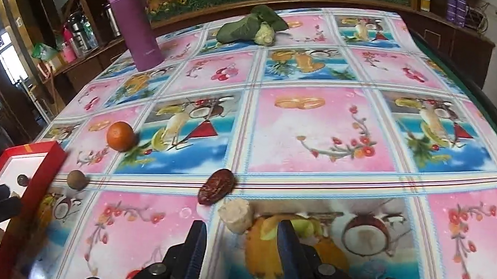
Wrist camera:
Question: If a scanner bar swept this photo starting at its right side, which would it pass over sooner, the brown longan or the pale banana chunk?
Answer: the pale banana chunk

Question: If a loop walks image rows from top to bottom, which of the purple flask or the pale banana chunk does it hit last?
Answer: the pale banana chunk

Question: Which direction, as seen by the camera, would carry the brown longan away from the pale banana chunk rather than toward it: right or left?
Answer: left

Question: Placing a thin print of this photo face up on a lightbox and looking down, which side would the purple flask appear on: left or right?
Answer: left

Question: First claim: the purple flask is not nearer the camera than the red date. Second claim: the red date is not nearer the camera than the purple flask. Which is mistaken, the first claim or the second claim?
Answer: the second claim

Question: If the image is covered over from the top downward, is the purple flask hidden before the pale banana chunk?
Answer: yes

